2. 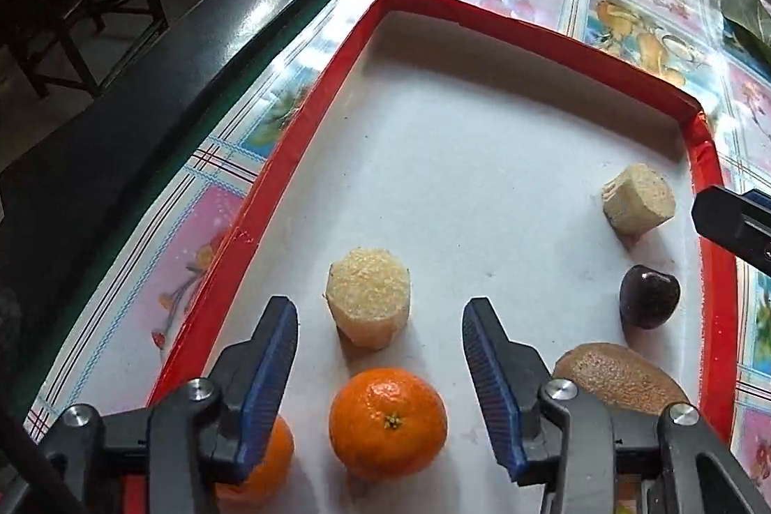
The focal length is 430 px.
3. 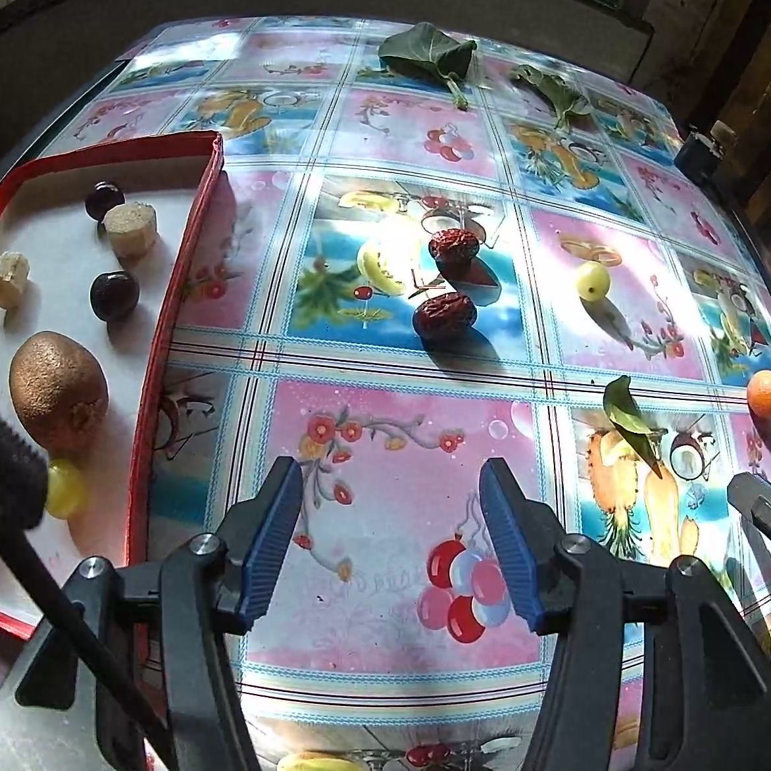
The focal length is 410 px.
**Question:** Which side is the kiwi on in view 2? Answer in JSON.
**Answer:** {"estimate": "right"}

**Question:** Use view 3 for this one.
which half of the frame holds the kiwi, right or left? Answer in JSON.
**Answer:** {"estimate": "left"}

